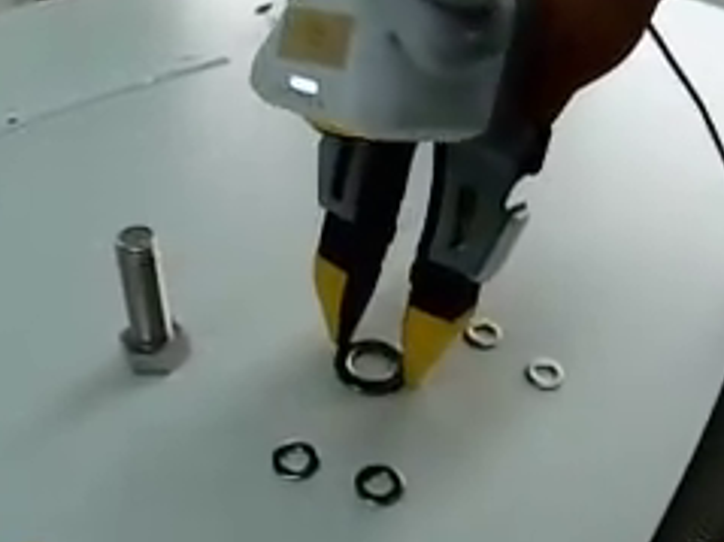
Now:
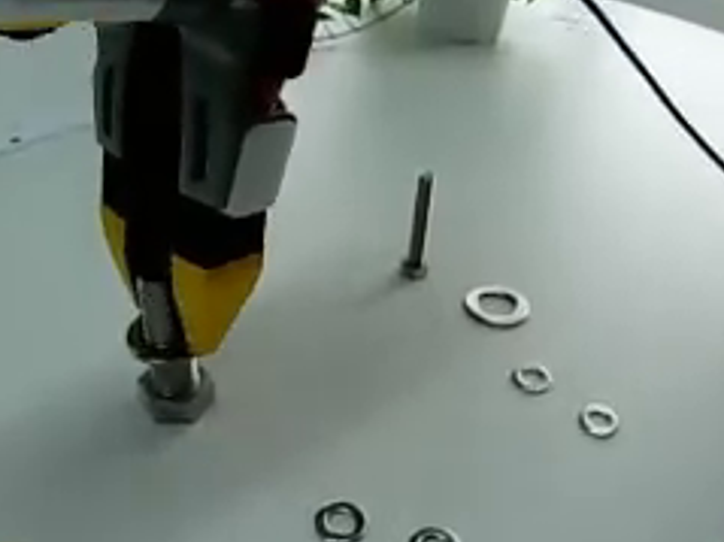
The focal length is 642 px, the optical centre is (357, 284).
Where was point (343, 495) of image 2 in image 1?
[301, 437]
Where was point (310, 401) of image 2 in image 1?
[277, 355]
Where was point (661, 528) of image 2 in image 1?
[598, 474]
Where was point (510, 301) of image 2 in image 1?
hidden
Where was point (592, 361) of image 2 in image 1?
[544, 321]
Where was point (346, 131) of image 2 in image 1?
hidden
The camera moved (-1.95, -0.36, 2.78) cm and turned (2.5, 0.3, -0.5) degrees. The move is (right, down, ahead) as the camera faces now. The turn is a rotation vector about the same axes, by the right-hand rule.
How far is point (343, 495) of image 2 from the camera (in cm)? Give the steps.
Same point in image 1: (301, 437)
Lens distortion: too large to triangulate
Depth by eye ≈ 23.1 cm
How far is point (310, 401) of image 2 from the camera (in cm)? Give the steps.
Same point in image 1: (277, 355)
Lens distortion: small
Corrected for the turn = (277, 355) rotated by (-2.5, -0.3, 0.5) degrees = (272, 383)
Shift in x = 272 - 310 = -38 px
Pixels from centre = 272 - 357 = -85 px
Depth = (focal length · move right - pixels from centre · move ahead) / shift = (642 · (-1.95) - (-85) · 2.78) / (-38) = (-1251.9 - (-236.3)) / (-38) = -1015.6 / (-38) = 26.7 cm
